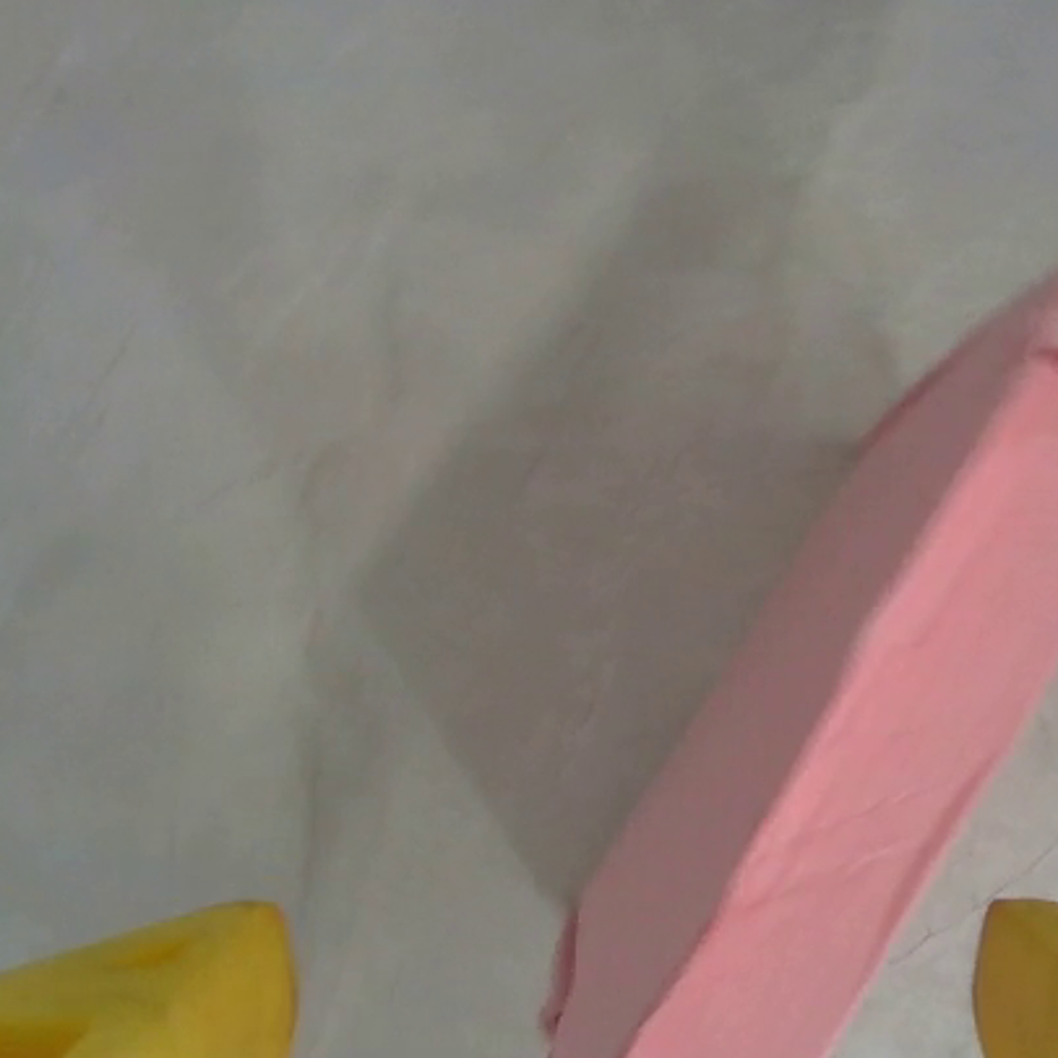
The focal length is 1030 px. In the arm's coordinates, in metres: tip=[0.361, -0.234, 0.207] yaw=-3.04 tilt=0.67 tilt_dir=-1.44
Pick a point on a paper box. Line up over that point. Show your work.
Paper box: at (717, 905)
Spot straight below the gripper: (649, 848)
Offset right in the image ≈ 0.011 m
Offset up in the image ≈ -0.001 m
Image right, in the arm's axes = (cos(yaw), sin(yaw)) = (cos(-3.04), sin(-3.04)) = (-0.995, -0.101)
Image up, in the arm's axes = (-sin(yaw), cos(yaw)) = (0.101, -0.995)
Move = offset right · image right + offset up · image up = 0.011 · (-0.995, -0.101) + (-0.001) · (0.101, -0.995) = (-0.011, 0.000) m
New position = tip + move = (0.361, -0.234) + (-0.011, 0.000) = (0.350, -0.234) m
Distance to move = √((-0.011)² + 0.000²) = 0.011 m
Lined up before moving (within 0.02 m)? 0.011 < 0.02, so yes
